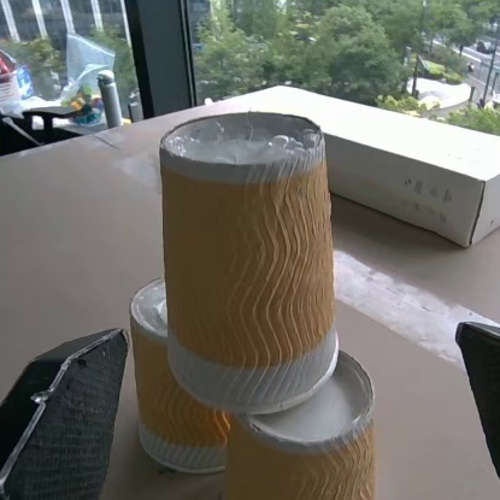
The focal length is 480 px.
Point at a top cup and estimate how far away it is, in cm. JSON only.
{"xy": [247, 234], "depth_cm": 13.7}
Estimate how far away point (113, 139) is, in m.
0.714
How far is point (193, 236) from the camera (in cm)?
14.3
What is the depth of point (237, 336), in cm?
15.0
